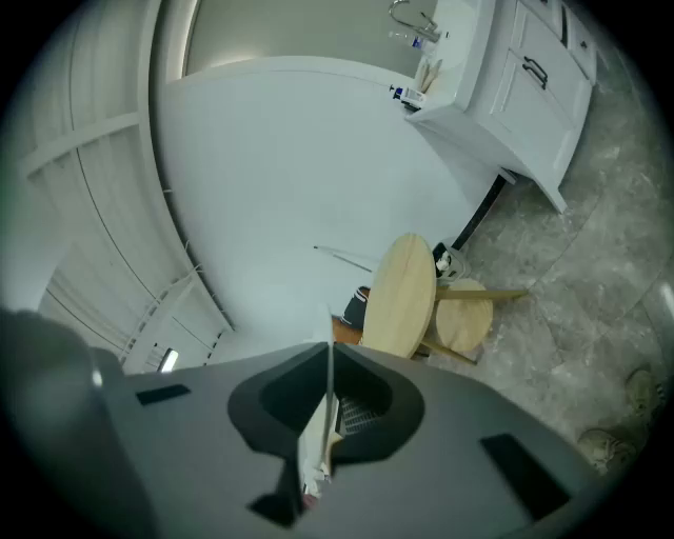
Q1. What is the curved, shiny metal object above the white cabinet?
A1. It is a faucet.

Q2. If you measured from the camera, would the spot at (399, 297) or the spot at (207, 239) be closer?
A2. It looks like the spot at (399, 297) is nearer.

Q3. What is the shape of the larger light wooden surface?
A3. The larger light wooden surface is rounded.

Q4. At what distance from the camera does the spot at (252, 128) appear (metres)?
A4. The spot at (252, 128) sits about 0.717m away.

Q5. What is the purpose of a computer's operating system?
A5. An operating system manages a computer's hardware and allows other programs to run.

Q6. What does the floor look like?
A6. Grey, marbled tile-like flooring

